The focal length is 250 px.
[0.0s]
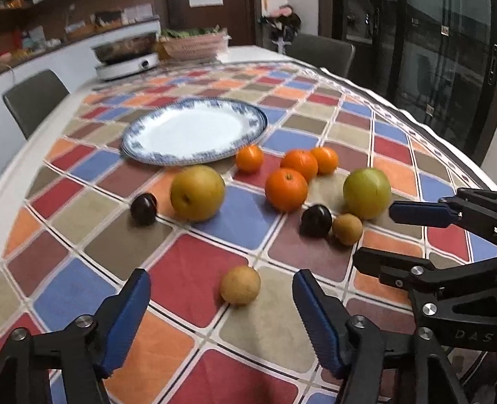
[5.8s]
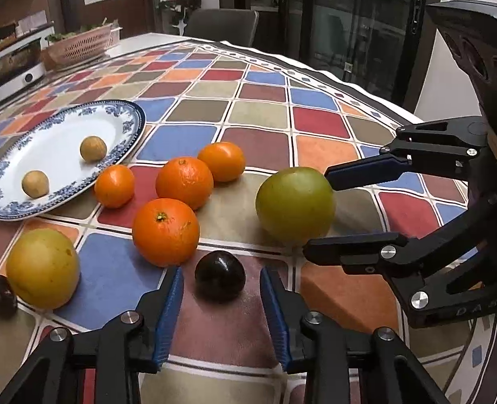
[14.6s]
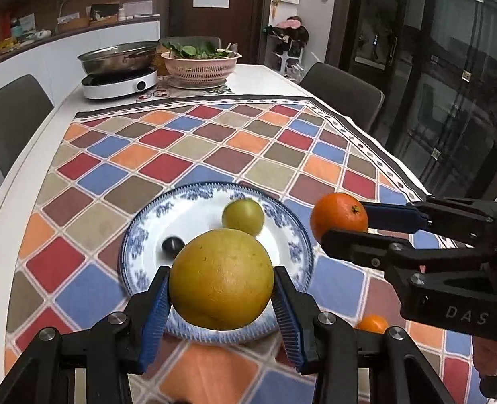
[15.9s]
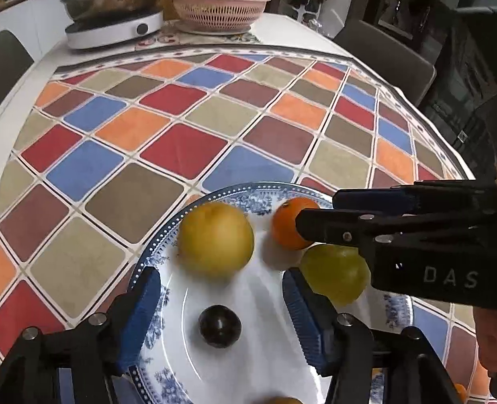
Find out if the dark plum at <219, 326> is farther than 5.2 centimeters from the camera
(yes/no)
Yes.
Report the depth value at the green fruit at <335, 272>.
13.7 centimeters.
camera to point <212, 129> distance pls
26.2 centimeters.
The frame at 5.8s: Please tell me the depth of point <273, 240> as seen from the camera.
16.0 centimeters.
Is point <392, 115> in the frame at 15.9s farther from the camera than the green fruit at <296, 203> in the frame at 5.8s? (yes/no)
Yes.
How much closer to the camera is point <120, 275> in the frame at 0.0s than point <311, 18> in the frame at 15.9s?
133.6 centimeters.
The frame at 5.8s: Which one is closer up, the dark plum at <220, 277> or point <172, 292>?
Point <172, 292>.
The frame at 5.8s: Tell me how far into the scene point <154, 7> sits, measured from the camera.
160.5 centimeters.
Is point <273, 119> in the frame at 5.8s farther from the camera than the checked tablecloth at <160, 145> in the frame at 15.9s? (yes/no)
Yes.
